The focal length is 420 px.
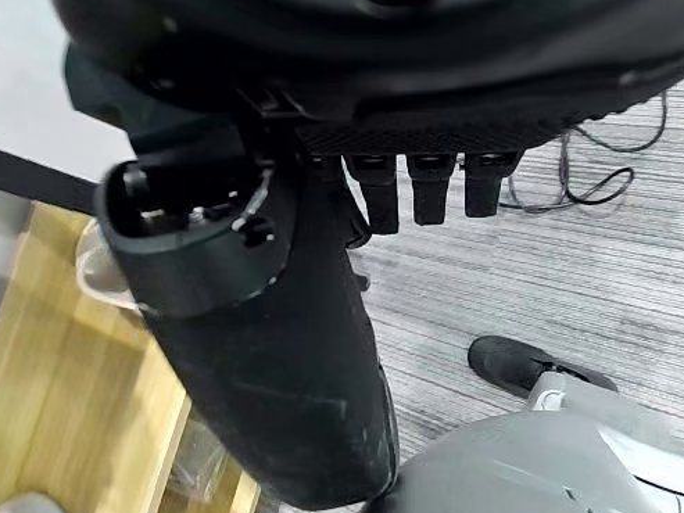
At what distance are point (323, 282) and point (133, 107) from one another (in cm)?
3.7

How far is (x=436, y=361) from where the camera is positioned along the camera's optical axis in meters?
0.61

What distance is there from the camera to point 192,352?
6.8 centimetres

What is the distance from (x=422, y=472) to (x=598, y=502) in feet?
0.17

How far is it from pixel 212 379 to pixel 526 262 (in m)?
0.58

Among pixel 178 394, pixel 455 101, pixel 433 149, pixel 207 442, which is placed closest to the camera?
pixel 455 101

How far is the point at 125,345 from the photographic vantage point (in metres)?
0.50

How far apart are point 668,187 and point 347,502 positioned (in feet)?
1.98

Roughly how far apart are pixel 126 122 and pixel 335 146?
0.03m

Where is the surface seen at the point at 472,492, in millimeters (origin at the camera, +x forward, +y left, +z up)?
(105, -33, -60)

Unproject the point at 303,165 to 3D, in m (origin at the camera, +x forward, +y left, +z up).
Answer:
(0.070, 0.006, 0.015)

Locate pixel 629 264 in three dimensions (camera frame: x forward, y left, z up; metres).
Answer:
(0.513, -0.370, -0.010)

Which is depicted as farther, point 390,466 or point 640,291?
point 640,291

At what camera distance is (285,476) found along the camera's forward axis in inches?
3.42

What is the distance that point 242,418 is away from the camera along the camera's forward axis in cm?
7.6

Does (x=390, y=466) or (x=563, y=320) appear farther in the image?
(x=563, y=320)

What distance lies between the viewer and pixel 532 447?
13.8cm

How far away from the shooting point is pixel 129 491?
0.45m

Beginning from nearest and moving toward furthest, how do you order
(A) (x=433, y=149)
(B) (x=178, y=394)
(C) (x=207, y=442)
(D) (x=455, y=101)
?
(D) (x=455, y=101) < (A) (x=433, y=149) < (B) (x=178, y=394) < (C) (x=207, y=442)

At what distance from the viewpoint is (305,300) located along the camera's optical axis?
68 millimetres

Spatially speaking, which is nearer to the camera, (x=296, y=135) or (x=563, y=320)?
(x=296, y=135)

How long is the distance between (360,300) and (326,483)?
4.1 cm

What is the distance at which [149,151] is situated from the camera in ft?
0.21
